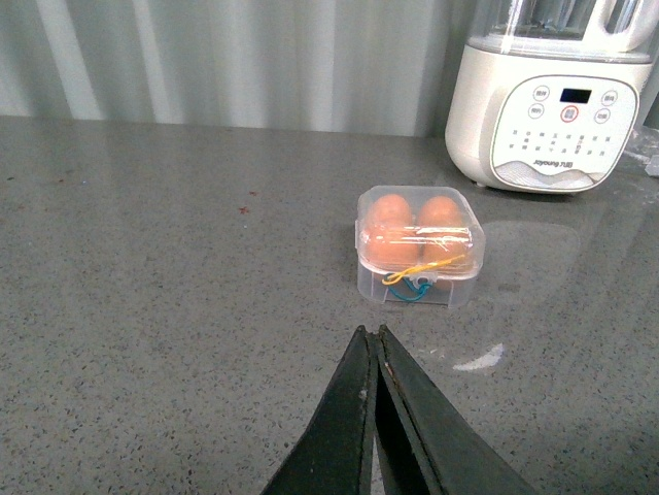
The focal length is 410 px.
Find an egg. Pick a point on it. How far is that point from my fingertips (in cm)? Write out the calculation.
Where the fingertips would meet: at (364, 340), depth ≈ 10.2 cm
Egg: at (440, 211), depth ≈ 35.2 cm
Forward = object depth − fingertip depth = 35.2 − 10.2 = 25.0 cm
Right of the fingertips ≈ 8.7 cm
Down from the fingertips ≈ -5.7 cm
Straight-line distance = √(forward² + right² + down²) = √(25.0² + 8.7² + (-5.7)²) = 27.1 cm
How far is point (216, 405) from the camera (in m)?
0.247
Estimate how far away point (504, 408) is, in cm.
25.5
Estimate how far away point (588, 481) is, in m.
0.219
